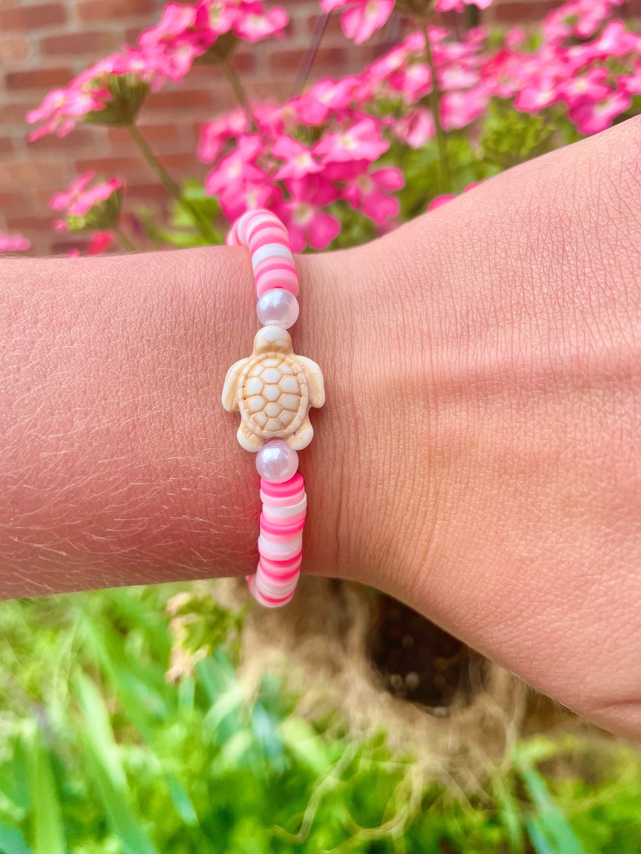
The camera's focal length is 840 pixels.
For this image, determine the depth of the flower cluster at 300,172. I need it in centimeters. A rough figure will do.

17 centimeters.

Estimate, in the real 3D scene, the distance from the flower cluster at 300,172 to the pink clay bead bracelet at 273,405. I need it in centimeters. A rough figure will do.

5 centimeters.

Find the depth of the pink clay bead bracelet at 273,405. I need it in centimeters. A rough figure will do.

14 centimeters.

